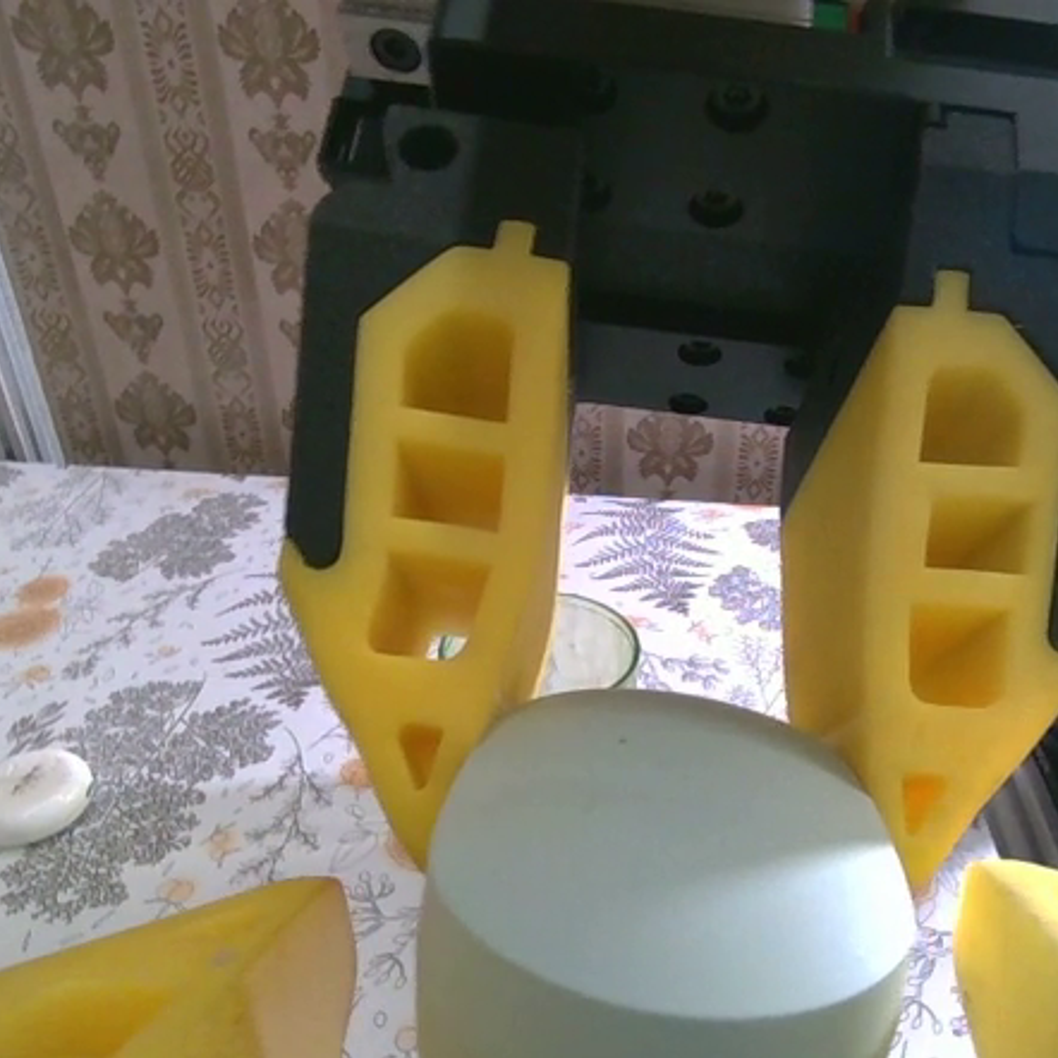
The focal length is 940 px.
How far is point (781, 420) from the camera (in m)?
0.15
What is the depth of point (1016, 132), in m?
0.10
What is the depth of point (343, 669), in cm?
9.1
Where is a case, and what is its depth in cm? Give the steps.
Position in the image: (664, 889)
Opposite edges: (422, 919), (913, 919)
Apparent span = 913 − 422 = 491 px
Physical span ≈ 3.7 cm
Depth = focal length × physical span / apparent span = 940 × 3.7 / 491 = 7.1 cm
